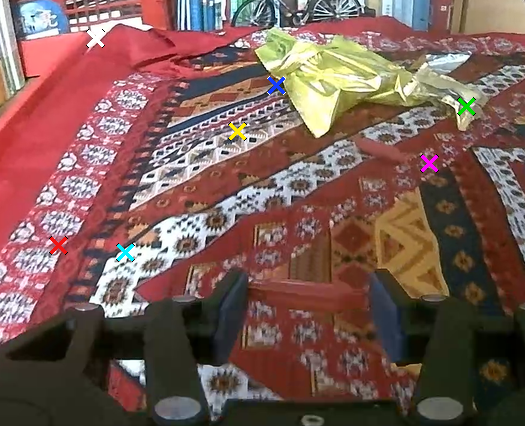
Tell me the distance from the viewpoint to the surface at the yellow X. Approx. 35.7 cm
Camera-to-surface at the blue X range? Approx. 42.4 cm
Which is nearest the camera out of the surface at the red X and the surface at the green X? The surface at the red X
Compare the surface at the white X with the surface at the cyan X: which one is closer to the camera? The surface at the cyan X
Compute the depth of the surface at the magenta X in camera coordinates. Approx. 31.9 cm
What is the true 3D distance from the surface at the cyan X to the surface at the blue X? Approx. 23.6 cm
